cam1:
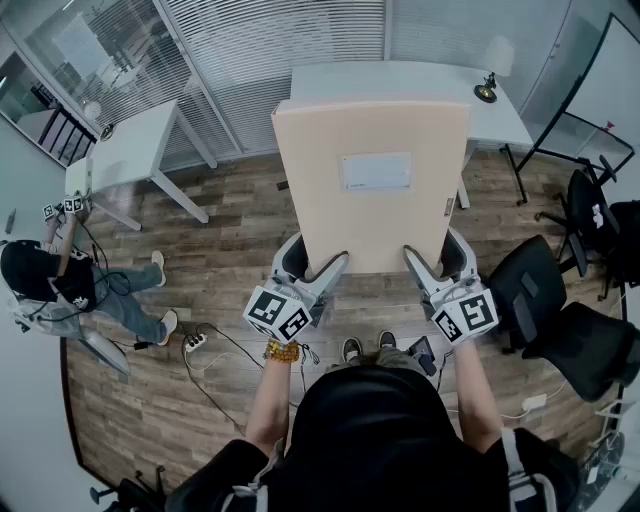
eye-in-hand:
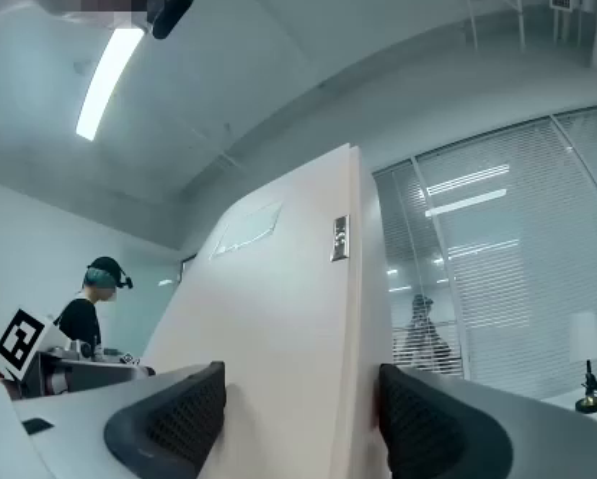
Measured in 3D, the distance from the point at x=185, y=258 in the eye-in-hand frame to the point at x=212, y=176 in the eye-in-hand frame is 4.2 feet.
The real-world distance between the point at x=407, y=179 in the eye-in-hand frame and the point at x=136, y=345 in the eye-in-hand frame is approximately 11.1 feet.
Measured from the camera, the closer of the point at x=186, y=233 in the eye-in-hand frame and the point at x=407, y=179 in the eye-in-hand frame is the point at x=407, y=179 in the eye-in-hand frame.
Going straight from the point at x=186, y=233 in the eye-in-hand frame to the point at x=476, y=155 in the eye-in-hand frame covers 11.4 feet.
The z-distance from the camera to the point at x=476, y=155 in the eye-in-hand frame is 3.7 feet.
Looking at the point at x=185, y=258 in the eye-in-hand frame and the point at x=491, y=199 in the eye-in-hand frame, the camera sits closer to the point at x=491, y=199 in the eye-in-hand frame.
